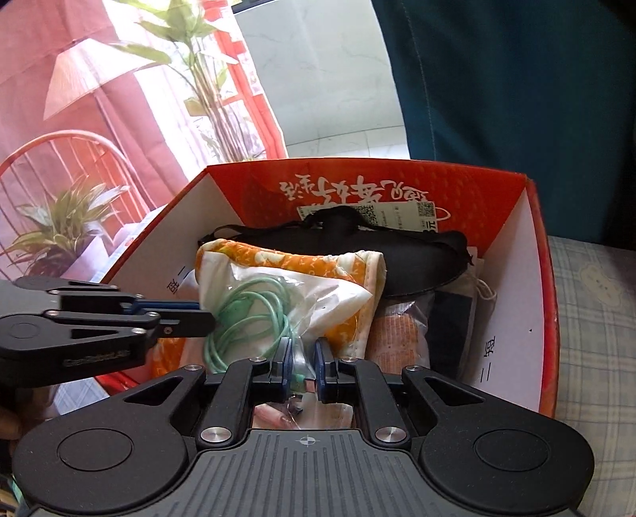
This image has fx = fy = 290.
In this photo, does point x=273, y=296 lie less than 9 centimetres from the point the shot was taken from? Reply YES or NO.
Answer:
NO.
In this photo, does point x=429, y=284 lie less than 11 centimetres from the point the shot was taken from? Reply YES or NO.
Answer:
NO.
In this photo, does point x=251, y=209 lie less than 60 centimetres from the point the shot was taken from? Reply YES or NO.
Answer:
YES.
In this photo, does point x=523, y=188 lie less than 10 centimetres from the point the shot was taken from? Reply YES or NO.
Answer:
NO.
